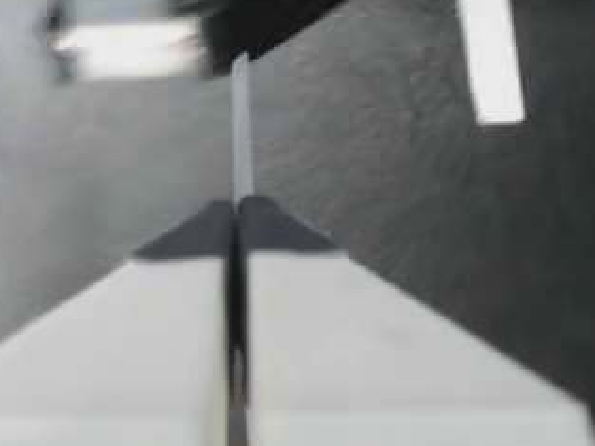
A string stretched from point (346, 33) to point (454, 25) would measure 2.2 centimeters.
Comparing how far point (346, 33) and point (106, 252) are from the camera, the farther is point (106, 252).
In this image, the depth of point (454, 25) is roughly 21.5 centimeters.
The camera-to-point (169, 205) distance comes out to 26.8 centimeters.
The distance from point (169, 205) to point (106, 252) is 2.5 centimeters.
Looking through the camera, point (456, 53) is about 21.7 centimeters away.
